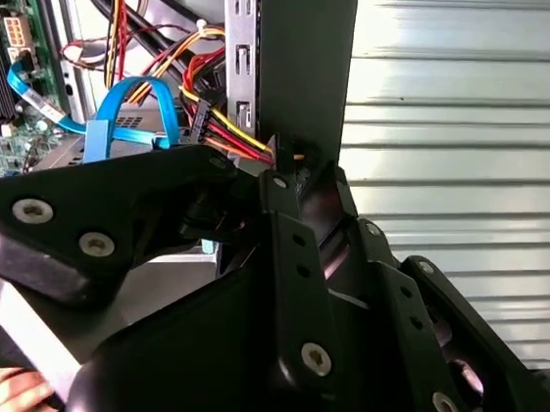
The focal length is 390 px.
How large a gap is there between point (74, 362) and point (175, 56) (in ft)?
0.693

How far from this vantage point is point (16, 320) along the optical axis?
0.219 feet

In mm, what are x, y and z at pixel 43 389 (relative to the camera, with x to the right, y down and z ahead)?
(-258, 205, 428)

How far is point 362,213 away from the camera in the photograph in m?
0.398

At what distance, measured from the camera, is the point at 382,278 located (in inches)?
3.87

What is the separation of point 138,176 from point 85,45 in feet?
0.821

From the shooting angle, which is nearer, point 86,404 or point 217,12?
point 86,404

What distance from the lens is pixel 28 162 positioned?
12.71 inches

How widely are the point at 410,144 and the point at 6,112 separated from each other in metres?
0.342

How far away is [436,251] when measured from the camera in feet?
1.409

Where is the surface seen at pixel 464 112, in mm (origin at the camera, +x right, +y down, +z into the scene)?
(170, -85, 347)

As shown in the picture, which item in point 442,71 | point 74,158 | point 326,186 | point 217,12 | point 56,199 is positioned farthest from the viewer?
point 442,71

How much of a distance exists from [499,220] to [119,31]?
399 mm

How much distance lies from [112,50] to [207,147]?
6.00 inches

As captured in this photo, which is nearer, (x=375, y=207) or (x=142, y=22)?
(x=142, y=22)

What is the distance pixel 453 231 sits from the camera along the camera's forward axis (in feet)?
1.366

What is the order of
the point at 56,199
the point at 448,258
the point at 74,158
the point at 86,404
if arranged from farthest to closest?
the point at 448,258
the point at 74,158
the point at 56,199
the point at 86,404

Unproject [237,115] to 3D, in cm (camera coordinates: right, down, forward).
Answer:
(-1.6, -3.8, 16.2)

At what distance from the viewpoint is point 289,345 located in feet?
0.216

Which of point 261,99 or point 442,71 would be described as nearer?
point 261,99

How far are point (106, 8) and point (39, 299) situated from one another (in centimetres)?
23.1

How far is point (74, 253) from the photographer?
6.5 cm

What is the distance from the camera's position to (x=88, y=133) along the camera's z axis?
139 mm
